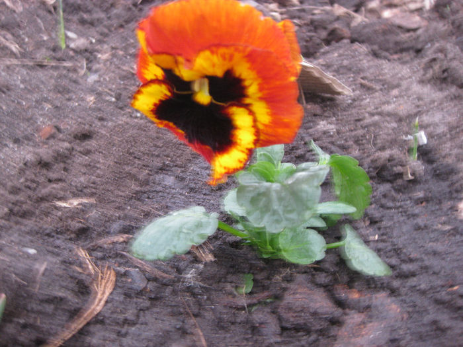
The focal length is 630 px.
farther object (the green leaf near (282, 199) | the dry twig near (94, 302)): dry twig
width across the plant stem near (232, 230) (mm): 3
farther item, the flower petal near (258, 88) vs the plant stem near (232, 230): plant stem
